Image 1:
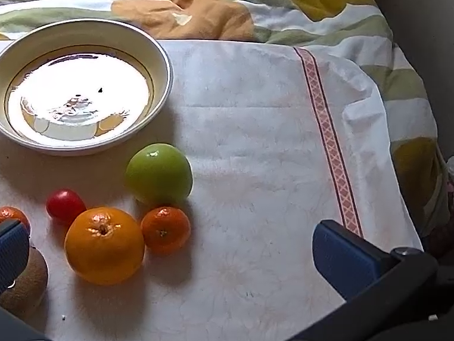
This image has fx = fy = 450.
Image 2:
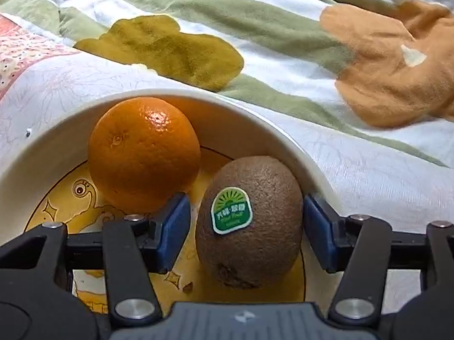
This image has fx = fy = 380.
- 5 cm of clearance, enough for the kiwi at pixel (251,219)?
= Yes
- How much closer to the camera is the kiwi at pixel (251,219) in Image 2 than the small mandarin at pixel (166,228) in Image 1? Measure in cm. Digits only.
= 21.6
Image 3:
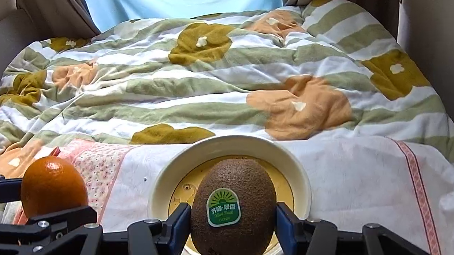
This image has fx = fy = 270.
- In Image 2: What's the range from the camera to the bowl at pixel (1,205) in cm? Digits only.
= 17.9
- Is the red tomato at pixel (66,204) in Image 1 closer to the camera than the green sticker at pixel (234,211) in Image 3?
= No
